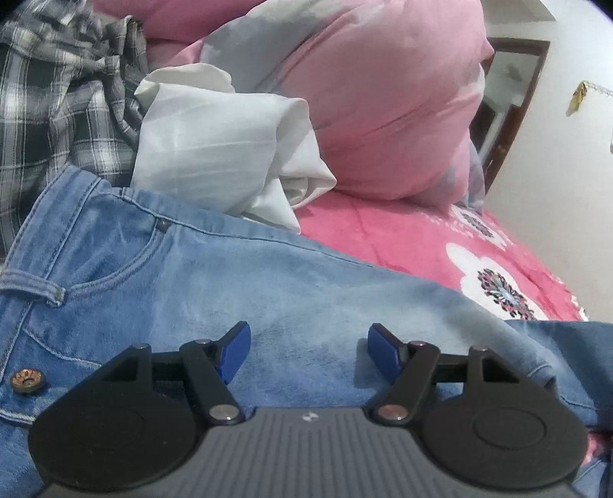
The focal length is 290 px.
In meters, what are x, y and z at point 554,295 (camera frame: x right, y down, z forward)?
(0.608, 0.082, 0.521)

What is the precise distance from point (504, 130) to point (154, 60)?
256.3 centimetres

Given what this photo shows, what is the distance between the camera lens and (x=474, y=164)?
0.754m

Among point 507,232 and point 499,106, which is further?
point 499,106

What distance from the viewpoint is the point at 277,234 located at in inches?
9.89

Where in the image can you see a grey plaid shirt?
(57, 100)

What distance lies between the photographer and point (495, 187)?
5.964ft

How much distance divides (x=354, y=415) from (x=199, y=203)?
8.44 inches

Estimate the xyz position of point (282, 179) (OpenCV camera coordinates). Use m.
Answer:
(-0.027, -0.084, 0.285)

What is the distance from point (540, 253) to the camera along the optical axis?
1.367 meters

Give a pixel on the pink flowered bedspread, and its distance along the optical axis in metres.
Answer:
[402,238], 0.384 metres

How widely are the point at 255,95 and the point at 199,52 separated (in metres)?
0.117

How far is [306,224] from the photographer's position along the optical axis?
0.311 meters

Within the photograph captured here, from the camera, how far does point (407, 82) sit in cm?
28.7

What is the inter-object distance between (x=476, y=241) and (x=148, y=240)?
1.897 feet

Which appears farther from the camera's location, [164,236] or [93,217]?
[164,236]

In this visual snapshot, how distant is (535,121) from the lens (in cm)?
145.2

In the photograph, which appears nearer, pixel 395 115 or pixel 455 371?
pixel 455 371

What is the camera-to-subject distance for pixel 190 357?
0.085m

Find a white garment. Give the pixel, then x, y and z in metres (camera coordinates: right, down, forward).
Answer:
[214,153], at (-0.075, -0.087, 0.210)
